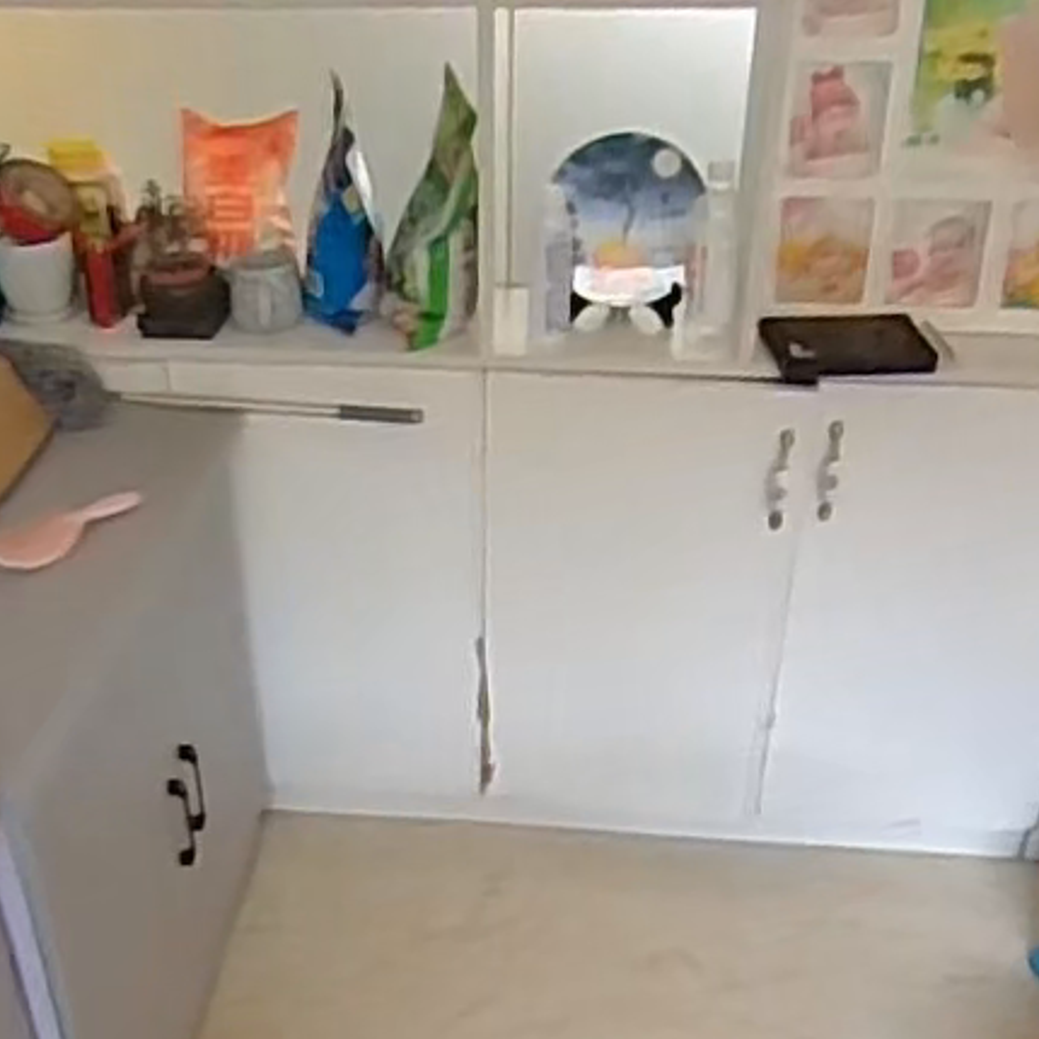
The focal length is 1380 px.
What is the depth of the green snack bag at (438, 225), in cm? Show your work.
Edges: (443, 70), (430, 348)
Actual size ~ 34.6 cm
Apparent size = sqrt((443 - 430)**2 + (348 - 70)**2) = 278 px
Distance from the camera = focal length * actual size / apparent size = 1380 * 34.6 / 278 = 171.8 cm
